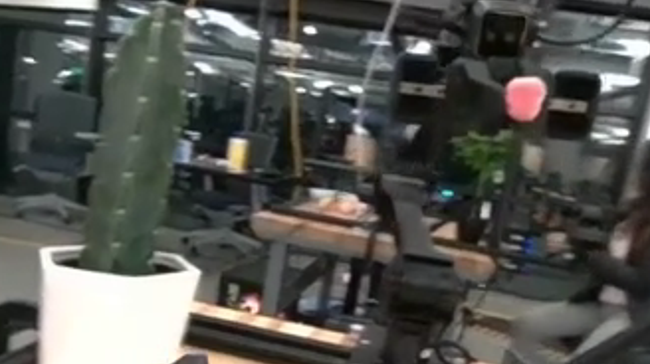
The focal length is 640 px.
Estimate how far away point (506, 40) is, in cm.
59.3
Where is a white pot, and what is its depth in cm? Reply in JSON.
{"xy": [113, 317], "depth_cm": 52.8}
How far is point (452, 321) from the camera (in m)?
0.77
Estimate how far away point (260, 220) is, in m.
2.12
